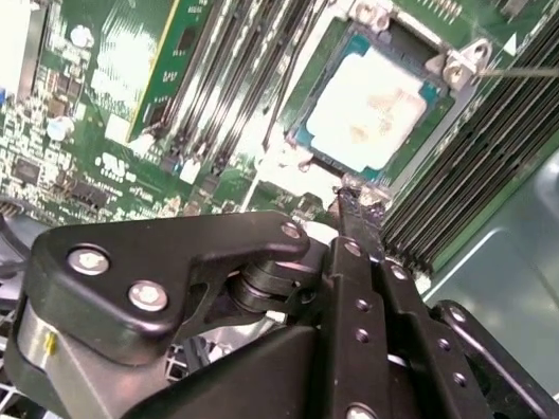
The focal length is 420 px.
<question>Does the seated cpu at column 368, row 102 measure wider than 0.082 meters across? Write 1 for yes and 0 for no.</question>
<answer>0</answer>
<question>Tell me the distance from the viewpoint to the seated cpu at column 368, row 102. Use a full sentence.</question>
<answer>The estimated depth of the seated cpu at column 368, row 102 from the camera is 0.184 meters.</answer>
